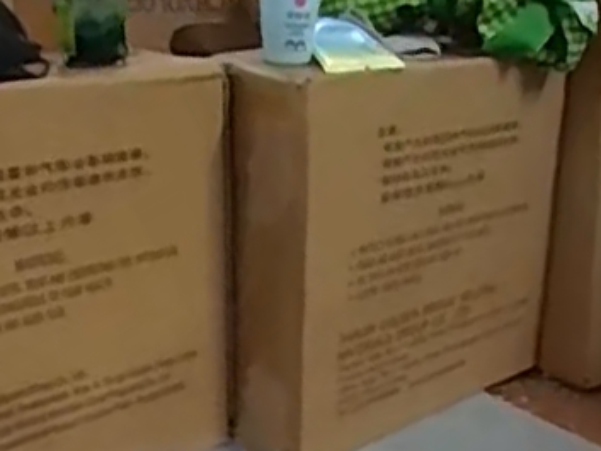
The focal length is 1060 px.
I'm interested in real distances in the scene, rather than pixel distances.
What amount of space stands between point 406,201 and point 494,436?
17.7 centimetres

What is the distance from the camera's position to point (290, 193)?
2.244 ft

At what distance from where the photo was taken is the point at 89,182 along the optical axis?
0.647 meters

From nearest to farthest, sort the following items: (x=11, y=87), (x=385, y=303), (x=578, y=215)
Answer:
(x=11, y=87), (x=385, y=303), (x=578, y=215)

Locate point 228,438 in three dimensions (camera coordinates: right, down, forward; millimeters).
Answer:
(-52, 155, 783)

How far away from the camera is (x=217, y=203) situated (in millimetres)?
710

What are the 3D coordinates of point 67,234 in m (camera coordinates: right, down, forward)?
(-0.139, 0.005, 0.647)

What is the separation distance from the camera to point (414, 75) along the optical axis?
0.725 meters

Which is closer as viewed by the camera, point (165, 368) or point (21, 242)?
point (21, 242)

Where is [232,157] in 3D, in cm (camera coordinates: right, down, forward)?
(-4.5, -4.5, 71.1)

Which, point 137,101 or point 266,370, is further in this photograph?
point 266,370

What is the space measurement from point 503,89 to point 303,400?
10.99 inches

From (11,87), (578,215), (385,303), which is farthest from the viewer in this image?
(578,215)

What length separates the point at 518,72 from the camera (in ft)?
2.663

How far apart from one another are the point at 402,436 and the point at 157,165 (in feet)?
0.893

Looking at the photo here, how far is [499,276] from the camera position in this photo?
83.7cm

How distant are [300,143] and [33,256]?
175mm

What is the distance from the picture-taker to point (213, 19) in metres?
0.921

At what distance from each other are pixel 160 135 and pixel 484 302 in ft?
0.999

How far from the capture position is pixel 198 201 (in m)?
0.704

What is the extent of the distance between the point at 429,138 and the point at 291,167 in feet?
0.415

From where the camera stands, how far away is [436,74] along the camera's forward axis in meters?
0.744

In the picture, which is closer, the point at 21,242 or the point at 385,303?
the point at 21,242
